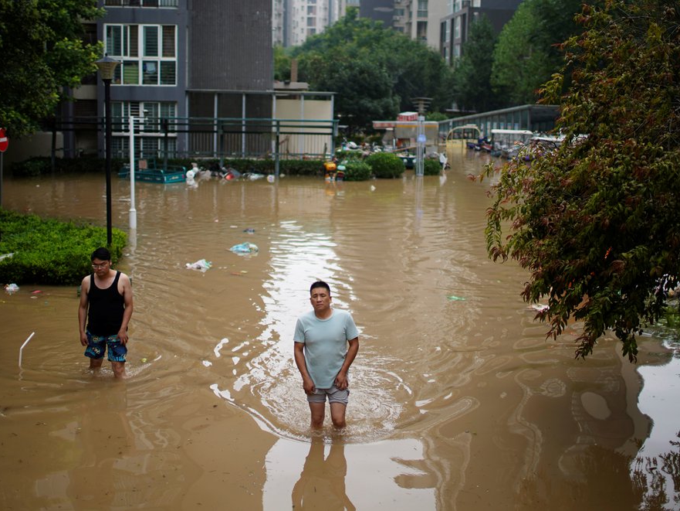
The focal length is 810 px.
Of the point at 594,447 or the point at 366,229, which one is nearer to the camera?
the point at 594,447

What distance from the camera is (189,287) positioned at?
44.1ft

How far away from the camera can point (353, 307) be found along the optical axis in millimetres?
12445

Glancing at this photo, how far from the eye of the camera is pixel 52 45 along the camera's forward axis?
24778mm

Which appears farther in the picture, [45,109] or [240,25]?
[240,25]

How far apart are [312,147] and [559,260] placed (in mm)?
36425

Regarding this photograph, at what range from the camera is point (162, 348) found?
33.0 feet

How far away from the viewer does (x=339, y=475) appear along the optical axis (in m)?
6.70

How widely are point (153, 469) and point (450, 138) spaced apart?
240 ft

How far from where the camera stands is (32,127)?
2140 centimetres

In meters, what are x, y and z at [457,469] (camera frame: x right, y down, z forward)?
(1.00, 1.83, 6.94)

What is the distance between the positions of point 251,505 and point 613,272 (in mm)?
3309

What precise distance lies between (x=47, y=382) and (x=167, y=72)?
32.2 metres

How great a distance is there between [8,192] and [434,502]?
25.4 meters

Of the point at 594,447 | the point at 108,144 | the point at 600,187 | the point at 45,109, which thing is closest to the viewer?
the point at 600,187

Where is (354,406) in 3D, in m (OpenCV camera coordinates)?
(0.15, 1.54, 8.33)

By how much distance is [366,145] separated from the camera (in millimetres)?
53591

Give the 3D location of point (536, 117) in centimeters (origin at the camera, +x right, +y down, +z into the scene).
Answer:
(1353, -954, 5598)

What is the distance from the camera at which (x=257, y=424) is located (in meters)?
7.80

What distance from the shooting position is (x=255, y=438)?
7427mm

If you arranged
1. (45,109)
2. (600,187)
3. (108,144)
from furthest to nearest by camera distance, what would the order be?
(45,109) → (108,144) → (600,187)

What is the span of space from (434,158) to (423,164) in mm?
3796

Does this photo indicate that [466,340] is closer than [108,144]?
Yes
